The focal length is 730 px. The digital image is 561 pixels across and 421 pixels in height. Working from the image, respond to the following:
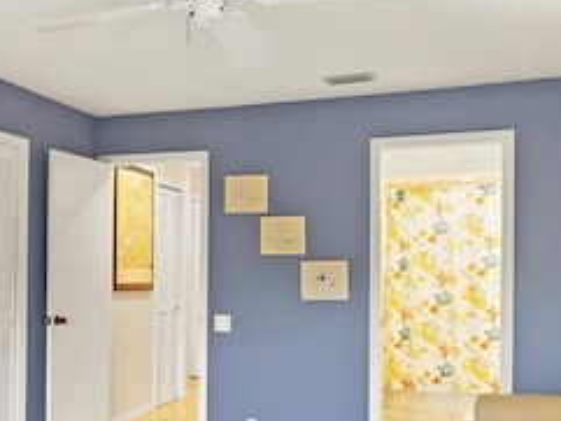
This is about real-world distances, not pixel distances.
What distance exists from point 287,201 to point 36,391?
6.95 ft

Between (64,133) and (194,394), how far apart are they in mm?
3315

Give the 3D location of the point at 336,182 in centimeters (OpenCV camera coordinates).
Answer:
(34, -17, 501)

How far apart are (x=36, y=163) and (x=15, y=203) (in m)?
0.38

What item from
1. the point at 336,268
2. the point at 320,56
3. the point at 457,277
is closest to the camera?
the point at 320,56

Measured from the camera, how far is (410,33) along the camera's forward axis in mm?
3725

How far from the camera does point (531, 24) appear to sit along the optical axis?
12.0 feet

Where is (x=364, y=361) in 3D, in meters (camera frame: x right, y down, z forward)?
(0.52, 0.99, 4.85)

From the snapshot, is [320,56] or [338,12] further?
[320,56]

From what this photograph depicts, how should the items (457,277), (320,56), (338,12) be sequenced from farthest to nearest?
1. (457,277)
2. (320,56)
3. (338,12)

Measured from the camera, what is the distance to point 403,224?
7.75m

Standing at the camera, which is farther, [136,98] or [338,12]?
[136,98]

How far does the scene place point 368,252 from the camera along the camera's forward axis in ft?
16.0

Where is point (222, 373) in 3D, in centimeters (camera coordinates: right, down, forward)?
(-42, 115, 508)

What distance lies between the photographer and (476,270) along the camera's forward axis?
7.56 m

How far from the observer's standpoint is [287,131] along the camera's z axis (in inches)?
202

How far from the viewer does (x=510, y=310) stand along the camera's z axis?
467 cm

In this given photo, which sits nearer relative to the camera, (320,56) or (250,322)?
(320,56)

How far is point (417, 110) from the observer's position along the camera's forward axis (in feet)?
16.1

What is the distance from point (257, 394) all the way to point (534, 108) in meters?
2.51

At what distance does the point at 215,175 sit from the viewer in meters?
5.23

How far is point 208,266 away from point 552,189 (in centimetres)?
222

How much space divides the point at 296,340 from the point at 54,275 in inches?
66.3
